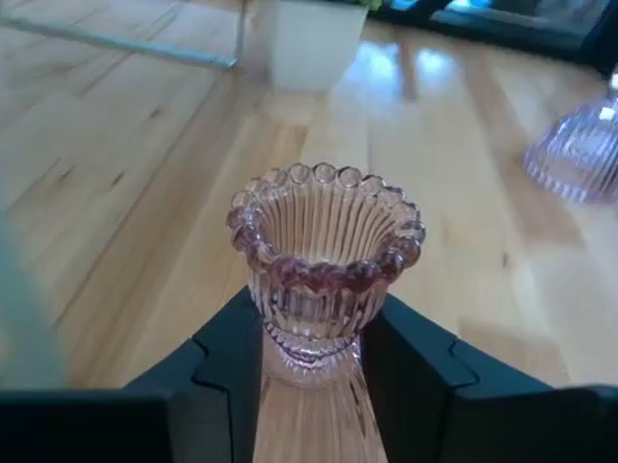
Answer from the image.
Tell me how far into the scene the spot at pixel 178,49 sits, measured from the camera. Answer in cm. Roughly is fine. Estimated at 37 centimeters.
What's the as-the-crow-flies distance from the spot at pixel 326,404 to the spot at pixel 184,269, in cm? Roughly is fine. It's about 9 centimeters.
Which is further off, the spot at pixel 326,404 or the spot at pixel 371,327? It would be the spot at pixel 326,404.
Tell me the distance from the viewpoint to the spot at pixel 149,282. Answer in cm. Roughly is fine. Looks like 18 centimeters.
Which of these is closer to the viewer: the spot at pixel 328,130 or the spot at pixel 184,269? Closer: the spot at pixel 184,269
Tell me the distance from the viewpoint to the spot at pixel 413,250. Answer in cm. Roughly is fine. The spot at pixel 413,250 sits about 8 centimeters away.
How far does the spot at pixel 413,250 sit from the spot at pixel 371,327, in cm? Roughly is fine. 2 centimeters or so.
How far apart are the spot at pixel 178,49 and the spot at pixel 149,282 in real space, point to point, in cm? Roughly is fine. Straight line: 27 centimeters.
